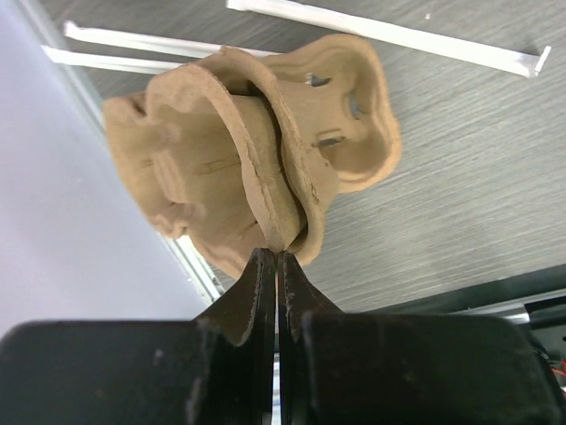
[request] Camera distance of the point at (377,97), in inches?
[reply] 9.6 in
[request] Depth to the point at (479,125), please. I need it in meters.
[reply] 0.261 m
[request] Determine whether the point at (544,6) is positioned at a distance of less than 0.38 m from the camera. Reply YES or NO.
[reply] YES
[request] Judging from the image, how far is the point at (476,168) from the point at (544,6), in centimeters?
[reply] 10.8 cm
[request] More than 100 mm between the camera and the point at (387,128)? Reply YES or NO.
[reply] YES
